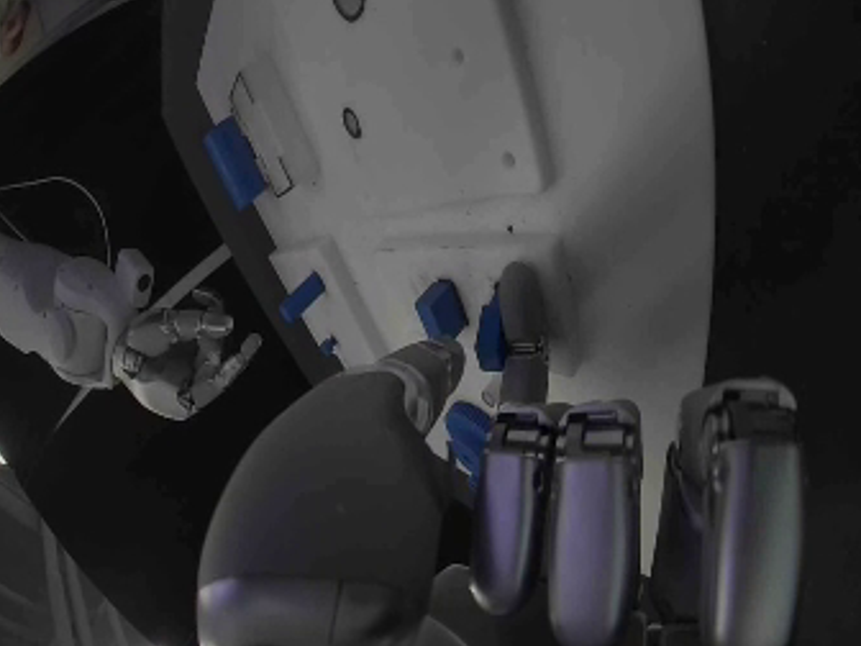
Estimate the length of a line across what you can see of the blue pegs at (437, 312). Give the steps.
Actual size ≈ 2.1 cm
Edge pixels: (420, 320), (462, 302)
Size in the image = √((462 - 420)² + (320 - 302)²) = 46 px
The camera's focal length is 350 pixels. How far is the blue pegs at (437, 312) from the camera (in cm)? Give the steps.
Depth = focal length × actual size / size in the image = 350 × 2.1 / 46 = 16.0 cm
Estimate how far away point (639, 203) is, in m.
0.09
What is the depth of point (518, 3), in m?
0.08
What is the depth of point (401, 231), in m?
0.18
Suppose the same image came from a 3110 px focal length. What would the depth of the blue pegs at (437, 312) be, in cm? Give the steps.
Depth = focal length × actual size / size in the image = 3110 × 2.1 / 46 = 142.0 cm
